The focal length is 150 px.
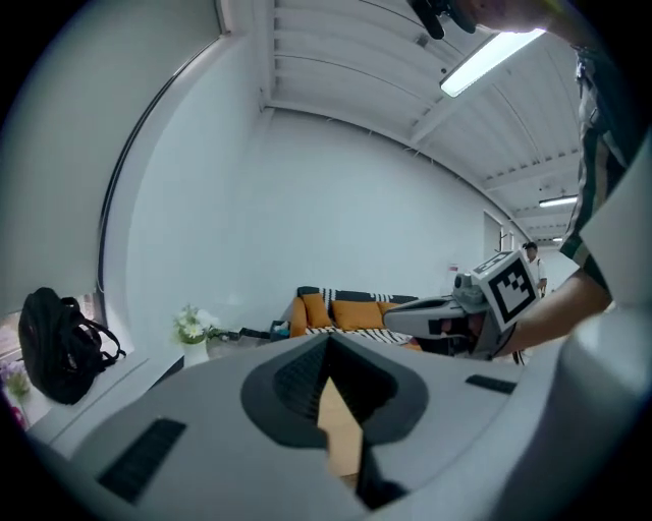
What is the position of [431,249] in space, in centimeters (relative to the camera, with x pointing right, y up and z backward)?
(145.4, 12.8, -191.1)

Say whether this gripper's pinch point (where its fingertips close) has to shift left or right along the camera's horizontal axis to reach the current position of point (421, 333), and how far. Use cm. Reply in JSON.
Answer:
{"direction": "right", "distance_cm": 10.2}

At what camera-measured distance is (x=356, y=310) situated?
4.702 feet

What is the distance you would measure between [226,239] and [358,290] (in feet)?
4.993

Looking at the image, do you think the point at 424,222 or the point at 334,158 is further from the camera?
the point at 424,222

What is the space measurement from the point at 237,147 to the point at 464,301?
1.858 meters

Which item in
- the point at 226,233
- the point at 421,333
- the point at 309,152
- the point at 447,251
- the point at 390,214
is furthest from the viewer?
the point at 447,251

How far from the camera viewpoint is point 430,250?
190.8cm

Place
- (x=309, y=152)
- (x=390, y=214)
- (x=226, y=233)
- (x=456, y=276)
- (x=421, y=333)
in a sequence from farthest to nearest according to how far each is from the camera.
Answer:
(x=390, y=214) → (x=309, y=152) → (x=226, y=233) → (x=456, y=276) → (x=421, y=333)

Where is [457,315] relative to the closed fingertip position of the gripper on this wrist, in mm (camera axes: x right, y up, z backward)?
(132, -8, -20)

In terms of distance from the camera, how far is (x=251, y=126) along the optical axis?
127.1cm

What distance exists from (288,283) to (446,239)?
7.557 ft

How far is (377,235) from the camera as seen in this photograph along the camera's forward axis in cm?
174.0

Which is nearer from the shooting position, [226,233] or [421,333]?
[421,333]

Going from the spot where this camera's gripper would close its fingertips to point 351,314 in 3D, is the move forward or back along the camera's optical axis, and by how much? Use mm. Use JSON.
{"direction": "forward", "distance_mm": 1255}

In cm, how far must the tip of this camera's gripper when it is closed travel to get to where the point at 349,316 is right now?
132.4

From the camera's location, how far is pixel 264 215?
1.487m

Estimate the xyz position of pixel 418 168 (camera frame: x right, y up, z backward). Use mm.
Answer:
(1320, 1324, -1857)

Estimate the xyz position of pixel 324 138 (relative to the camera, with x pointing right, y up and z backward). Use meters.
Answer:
(-0.037, 1.466, -1.590)

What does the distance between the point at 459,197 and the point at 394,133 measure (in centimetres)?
156.4

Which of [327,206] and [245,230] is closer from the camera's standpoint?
[245,230]

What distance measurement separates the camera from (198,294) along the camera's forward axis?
3.319 feet

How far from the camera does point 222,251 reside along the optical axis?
137.7 cm

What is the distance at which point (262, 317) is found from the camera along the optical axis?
4.936 ft

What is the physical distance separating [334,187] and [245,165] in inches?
40.59

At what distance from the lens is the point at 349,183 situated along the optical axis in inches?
65.37

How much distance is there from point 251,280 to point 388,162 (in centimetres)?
221.0
